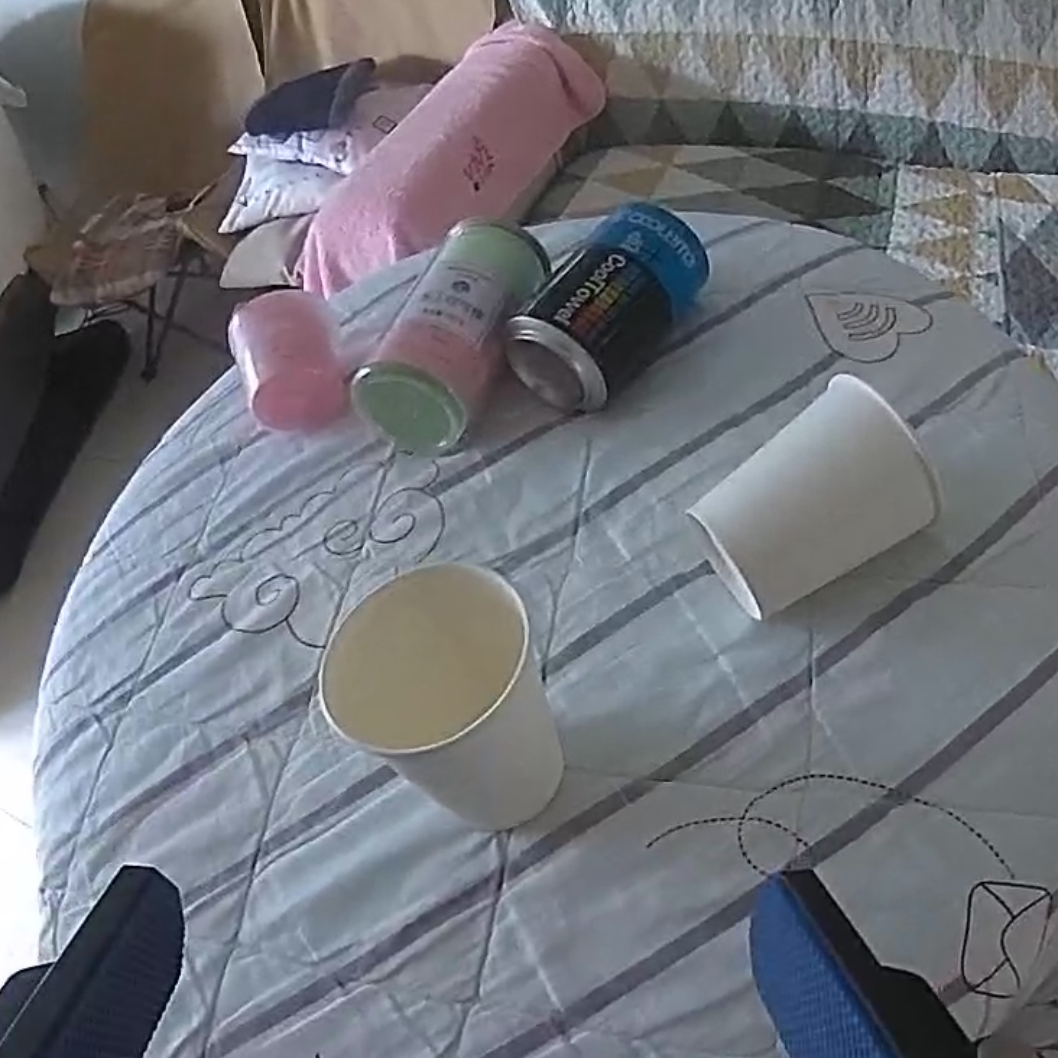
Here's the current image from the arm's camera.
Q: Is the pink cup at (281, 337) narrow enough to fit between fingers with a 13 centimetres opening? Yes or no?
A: yes
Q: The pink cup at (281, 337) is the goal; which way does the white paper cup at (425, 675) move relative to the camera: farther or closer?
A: farther
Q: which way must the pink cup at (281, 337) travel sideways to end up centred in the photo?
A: right
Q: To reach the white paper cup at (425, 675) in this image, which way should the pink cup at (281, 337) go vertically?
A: down
